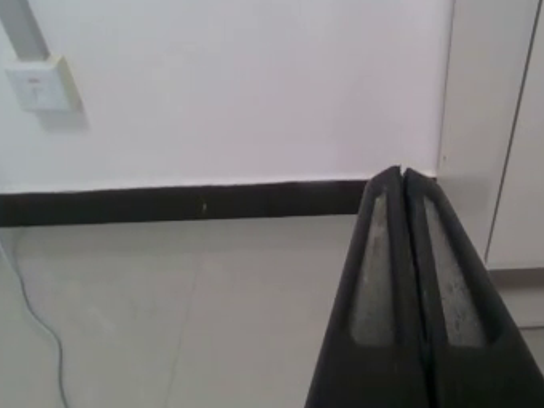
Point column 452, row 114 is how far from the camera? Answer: Depth: 0.636 m.
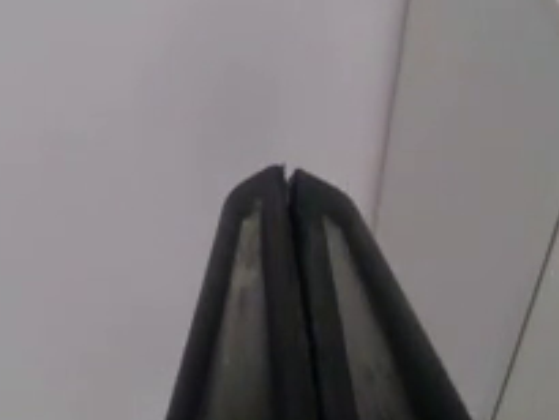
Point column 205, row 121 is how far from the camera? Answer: Depth: 0.637 m.
